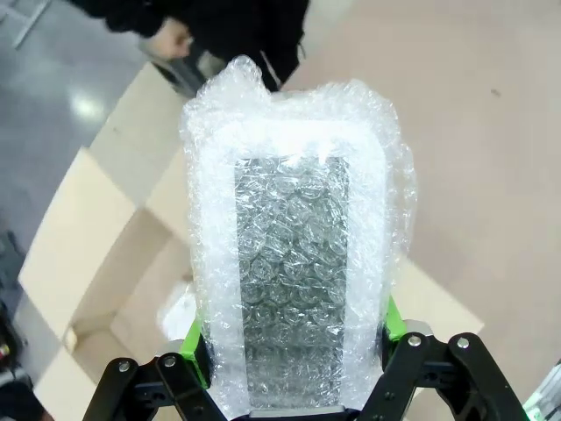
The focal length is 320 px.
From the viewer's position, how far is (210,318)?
112 mm

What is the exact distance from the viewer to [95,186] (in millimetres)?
324

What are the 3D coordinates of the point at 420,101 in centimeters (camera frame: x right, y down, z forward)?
(18.2, -14.6, 36.7)

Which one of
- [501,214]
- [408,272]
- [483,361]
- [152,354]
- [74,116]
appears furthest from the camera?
[74,116]

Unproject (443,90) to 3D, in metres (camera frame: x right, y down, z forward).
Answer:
(0.217, -0.163, 0.361)

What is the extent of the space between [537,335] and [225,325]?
0.474 metres

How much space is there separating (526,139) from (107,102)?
1.829 m

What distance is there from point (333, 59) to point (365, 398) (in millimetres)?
397

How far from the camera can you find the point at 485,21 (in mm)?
347

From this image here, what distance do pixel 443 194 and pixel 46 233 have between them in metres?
0.515

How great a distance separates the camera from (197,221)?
0.107 metres

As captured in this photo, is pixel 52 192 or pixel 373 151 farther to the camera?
pixel 52 192

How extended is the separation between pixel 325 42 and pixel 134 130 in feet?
4.466

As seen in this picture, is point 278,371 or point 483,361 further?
point 278,371

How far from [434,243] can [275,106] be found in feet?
1.083

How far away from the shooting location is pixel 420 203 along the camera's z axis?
1.200 ft

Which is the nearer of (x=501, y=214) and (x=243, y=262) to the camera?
(x=243, y=262)

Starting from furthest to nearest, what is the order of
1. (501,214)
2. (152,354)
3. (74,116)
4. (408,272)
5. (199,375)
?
1. (74,116)
2. (152,354)
3. (501,214)
4. (408,272)
5. (199,375)

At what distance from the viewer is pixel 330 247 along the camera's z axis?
107mm

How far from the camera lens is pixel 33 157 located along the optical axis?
1612mm

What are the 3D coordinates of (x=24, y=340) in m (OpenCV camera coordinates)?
(-1.753, 0.872, 1.536)

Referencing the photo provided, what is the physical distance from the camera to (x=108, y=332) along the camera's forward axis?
1.414 feet

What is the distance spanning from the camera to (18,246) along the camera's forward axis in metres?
1.626
